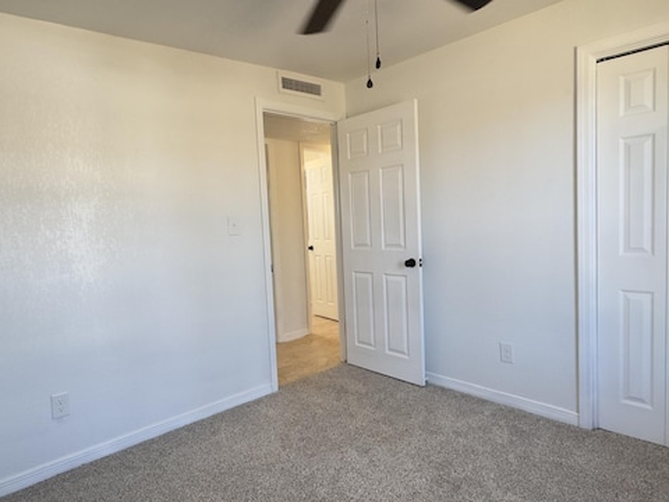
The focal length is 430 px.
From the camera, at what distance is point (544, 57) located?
7.99 ft

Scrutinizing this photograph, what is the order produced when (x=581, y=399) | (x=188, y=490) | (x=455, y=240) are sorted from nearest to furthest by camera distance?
(x=188, y=490) < (x=581, y=399) < (x=455, y=240)

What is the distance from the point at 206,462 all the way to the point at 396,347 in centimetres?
154

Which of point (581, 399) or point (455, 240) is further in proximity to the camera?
point (455, 240)

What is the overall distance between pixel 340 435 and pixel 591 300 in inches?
61.6

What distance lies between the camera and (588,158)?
2310mm

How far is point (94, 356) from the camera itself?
7.67ft

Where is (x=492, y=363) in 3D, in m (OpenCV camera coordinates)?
(1.02, 0.73, 2.83)

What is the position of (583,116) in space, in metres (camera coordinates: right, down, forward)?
(1.31, -0.71, 2.30)

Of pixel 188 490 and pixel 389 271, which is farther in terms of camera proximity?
pixel 389 271

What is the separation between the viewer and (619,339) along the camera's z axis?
2317 mm

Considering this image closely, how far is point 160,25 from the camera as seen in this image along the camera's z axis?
7.58ft

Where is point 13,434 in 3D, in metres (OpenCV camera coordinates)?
(-1.58, 0.90, 2.09)

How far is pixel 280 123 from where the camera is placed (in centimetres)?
379

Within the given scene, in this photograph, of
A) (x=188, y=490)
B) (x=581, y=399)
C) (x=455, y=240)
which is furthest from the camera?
(x=455, y=240)

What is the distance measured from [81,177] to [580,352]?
2.87 m

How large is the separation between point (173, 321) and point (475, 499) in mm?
1881

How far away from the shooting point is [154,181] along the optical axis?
2.54 metres

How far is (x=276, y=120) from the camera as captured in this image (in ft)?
12.2

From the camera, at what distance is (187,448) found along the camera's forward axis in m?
2.39

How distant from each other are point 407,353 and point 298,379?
2.84 feet

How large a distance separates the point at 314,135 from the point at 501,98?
2158 mm

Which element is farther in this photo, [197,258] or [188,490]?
[197,258]
